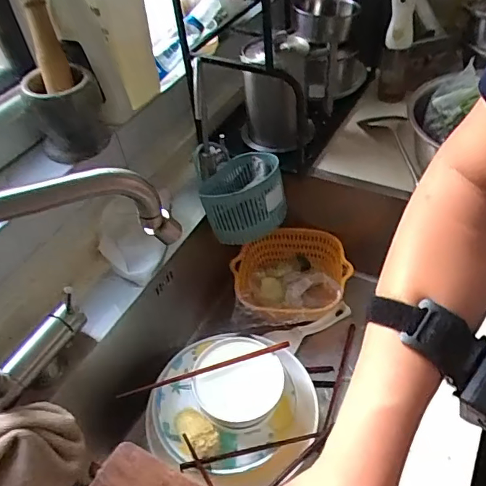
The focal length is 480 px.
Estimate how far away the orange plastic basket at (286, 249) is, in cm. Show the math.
Opposite edges: (230, 269), (354, 270)
Actual size ≈ 23.3 cm
Size in pixels = √((354 - 230)² + (270 - 269)²) = 124 px
Distance = focal length · actual size / size in pixels = 480 · 23.3 / 124 = 90.2 cm
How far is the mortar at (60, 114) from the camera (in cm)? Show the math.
Opposite edges: (36, 68), (75, 163)
Actual size ≈ 14.1 cm
Size in pixels = √((75 - 36)² + (163 - 68)²) = 103 px
Distance = focal length · actual size / size in pixels = 480 · 14.1 / 103 = 65.7 cm
